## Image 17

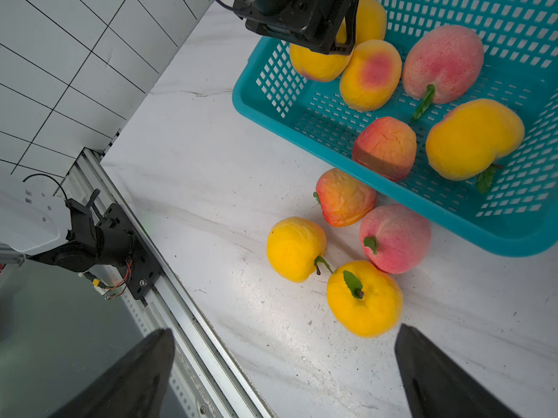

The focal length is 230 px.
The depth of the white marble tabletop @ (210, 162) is 44.2 cm.
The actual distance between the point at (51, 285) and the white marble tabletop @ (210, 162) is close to 44.6 cm.
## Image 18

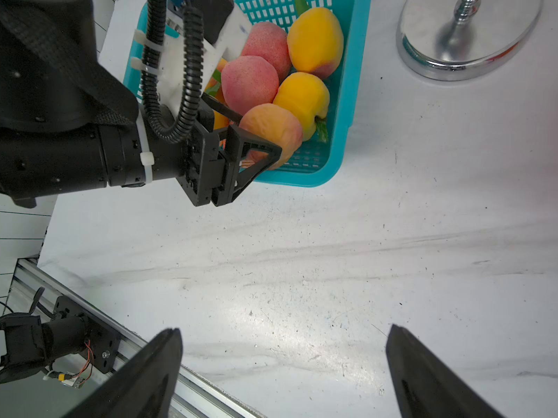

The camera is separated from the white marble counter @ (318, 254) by 32.9 cm.
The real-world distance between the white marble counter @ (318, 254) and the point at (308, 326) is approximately 9.2 cm.
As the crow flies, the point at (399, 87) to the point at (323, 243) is 22.9 cm.
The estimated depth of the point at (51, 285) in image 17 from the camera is 52.0 cm.
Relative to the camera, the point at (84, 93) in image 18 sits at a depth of 13.1 cm.
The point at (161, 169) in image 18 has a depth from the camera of 19.5 cm.
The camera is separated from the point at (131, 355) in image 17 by 7.9 cm.
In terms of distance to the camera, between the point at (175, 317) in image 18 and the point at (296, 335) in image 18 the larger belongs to the point at (175, 317) in image 18.
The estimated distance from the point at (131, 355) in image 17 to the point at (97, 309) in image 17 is 50.0 cm.
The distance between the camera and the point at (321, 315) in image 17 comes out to 31.4 cm.
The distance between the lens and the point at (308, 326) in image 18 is 31.9 cm.
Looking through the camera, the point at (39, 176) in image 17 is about 56.4 cm away.
